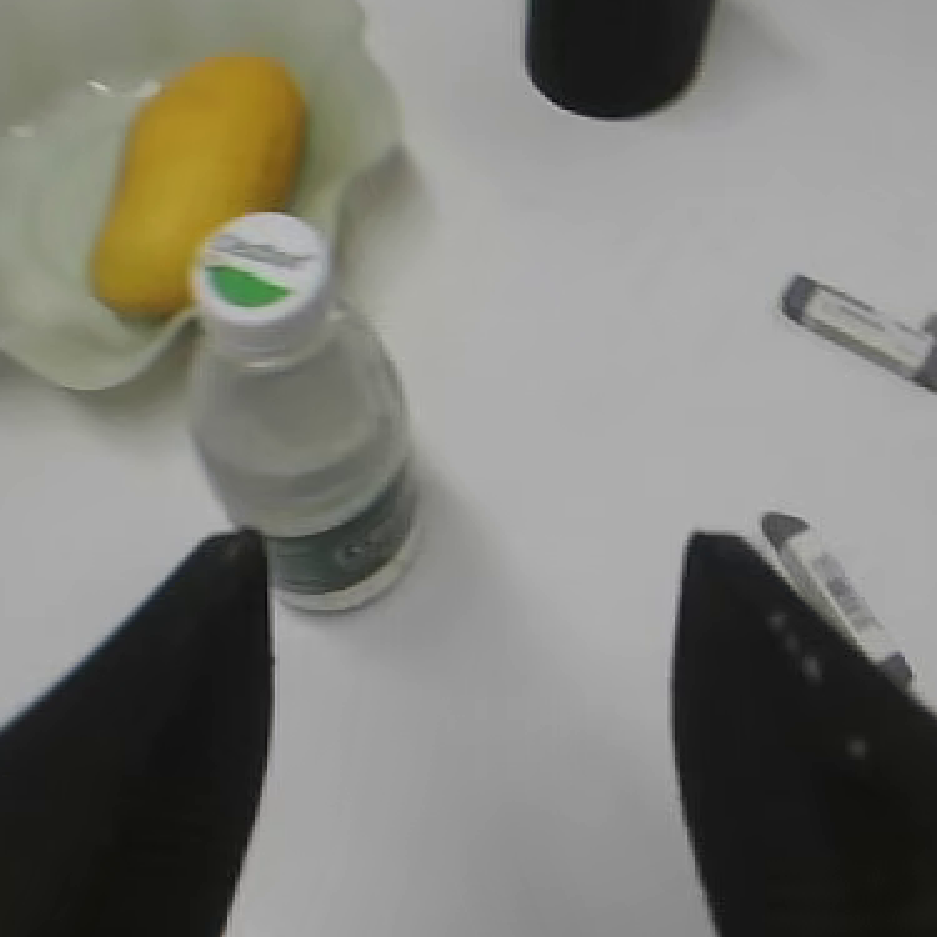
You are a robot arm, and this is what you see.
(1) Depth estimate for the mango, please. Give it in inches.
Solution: 17.7 in.
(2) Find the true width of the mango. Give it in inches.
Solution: 2.2 in.
